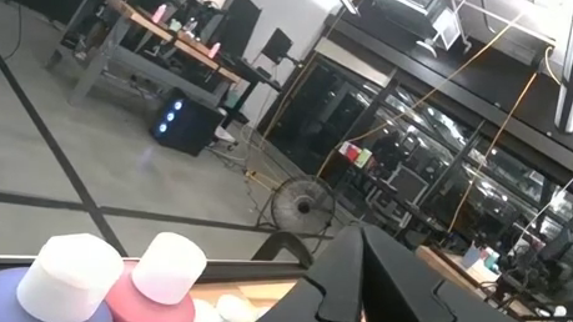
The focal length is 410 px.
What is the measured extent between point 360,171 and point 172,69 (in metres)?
2.05

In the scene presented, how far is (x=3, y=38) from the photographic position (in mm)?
3311

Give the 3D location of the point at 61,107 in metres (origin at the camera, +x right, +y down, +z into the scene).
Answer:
(-1.509, -0.357, 2.912)

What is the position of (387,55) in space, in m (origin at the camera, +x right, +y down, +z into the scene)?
(1.185, -1.230, 4.640)

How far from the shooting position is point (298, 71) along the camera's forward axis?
16.638 ft

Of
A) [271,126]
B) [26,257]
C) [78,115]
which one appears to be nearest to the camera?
[26,257]

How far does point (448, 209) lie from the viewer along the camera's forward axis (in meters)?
3.92

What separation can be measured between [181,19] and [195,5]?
184 mm

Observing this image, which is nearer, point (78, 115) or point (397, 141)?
point (78, 115)

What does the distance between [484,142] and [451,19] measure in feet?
4.24

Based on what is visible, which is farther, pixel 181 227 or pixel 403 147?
pixel 403 147

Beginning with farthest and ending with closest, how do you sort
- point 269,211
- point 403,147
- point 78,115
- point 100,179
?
point 403,147 → point 269,211 → point 78,115 → point 100,179

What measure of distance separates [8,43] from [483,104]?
421.7cm

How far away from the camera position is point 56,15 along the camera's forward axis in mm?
3906

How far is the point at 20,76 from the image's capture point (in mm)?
2934

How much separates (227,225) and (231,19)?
1.88 meters

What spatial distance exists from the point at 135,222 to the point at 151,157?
99.5 cm

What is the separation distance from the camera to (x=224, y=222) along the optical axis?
9.454ft

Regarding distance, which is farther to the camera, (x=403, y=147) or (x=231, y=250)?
(x=403, y=147)

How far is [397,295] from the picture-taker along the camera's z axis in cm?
7.1

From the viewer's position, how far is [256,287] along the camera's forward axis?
1.885 ft

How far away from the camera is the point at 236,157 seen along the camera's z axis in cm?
435.1

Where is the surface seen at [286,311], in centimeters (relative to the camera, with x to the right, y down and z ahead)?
(0.0, 2.3, 6.1)
